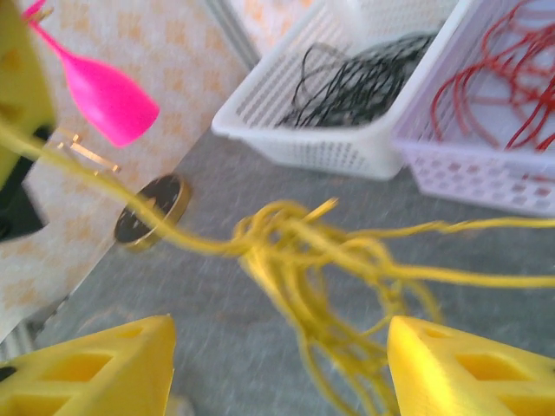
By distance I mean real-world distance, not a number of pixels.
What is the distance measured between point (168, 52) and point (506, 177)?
0.674m

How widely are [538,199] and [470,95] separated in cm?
17.0

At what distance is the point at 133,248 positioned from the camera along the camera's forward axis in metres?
0.536

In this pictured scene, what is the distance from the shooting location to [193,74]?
0.748m

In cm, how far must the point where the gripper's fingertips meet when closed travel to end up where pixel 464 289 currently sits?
22.7

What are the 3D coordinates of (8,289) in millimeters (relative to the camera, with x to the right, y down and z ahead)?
(-472, 145, 581)

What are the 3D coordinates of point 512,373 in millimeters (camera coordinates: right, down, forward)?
(45, 33, 66)

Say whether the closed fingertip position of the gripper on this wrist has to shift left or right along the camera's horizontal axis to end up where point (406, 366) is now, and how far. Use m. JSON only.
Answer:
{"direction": "right", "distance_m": 0.030}

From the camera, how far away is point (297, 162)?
437mm

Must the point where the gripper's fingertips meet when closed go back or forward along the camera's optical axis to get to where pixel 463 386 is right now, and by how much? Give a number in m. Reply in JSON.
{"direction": "back", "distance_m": 0.035}

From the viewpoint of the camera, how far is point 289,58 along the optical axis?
50.5cm

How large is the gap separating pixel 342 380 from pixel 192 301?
0.699 feet

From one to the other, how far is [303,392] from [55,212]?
55.9 cm

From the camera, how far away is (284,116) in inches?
19.82

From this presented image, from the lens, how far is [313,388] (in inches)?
10.91

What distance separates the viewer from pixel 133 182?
699 millimetres

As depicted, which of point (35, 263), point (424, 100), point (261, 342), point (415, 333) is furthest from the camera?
point (35, 263)

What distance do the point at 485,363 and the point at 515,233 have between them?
0.248 meters

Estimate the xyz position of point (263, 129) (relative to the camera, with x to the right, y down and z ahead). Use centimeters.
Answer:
(-1.9, -8.1, 36.1)

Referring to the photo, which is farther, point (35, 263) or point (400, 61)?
point (35, 263)

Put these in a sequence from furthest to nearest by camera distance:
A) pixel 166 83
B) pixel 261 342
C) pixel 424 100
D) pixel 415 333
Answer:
pixel 166 83
pixel 261 342
pixel 424 100
pixel 415 333

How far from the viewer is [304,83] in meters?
0.520

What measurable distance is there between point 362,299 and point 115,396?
0.876 feet

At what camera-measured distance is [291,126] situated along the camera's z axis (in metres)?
0.501

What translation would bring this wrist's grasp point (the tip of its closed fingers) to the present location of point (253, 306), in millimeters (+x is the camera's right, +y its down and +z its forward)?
(-30, 73, 267)

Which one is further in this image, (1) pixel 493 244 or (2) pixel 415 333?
(1) pixel 493 244
